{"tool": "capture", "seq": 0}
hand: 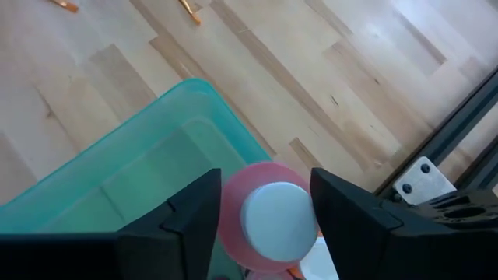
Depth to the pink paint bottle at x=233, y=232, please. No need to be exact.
105 millimetres.
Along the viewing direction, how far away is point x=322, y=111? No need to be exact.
281 millimetres.
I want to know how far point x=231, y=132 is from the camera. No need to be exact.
264 millimetres.
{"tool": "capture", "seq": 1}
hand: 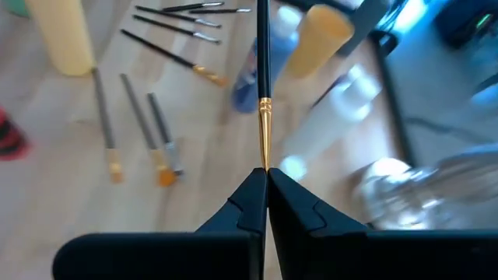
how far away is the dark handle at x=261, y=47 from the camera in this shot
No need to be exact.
123 millimetres.
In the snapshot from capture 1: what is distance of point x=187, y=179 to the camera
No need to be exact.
322 millimetres.
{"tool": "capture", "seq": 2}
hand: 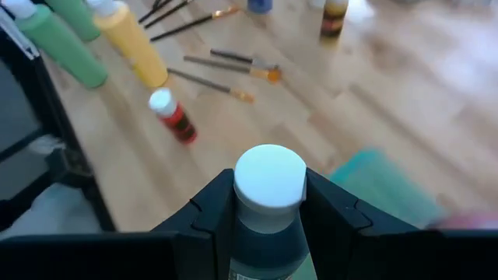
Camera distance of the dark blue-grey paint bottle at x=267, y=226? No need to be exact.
89 millimetres.
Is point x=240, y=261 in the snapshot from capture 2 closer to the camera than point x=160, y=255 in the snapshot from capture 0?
No.
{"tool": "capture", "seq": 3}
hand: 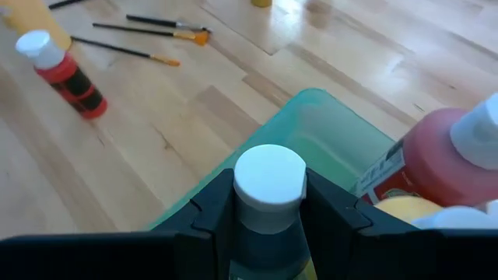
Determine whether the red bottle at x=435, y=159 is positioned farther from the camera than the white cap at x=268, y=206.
Yes.
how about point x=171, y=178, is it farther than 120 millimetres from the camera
Yes.
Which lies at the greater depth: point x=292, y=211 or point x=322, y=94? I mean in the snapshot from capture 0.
Point x=322, y=94.
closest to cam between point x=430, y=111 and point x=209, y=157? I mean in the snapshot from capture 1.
Point x=209, y=157.
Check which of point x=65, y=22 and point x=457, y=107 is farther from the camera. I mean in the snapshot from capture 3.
Point x=65, y=22.
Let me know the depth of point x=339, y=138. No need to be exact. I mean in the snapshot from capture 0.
276 millimetres.
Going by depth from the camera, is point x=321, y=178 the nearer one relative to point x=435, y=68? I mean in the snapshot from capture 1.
Yes.
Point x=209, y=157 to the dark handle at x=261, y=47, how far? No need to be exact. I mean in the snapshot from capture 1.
241 millimetres.
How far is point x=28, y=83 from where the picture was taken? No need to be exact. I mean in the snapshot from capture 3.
324 millimetres.
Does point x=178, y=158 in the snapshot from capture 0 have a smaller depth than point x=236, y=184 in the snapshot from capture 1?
Yes.
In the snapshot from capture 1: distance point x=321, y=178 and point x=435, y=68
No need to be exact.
2918 millimetres.
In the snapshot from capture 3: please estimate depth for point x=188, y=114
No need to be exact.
297 millimetres.
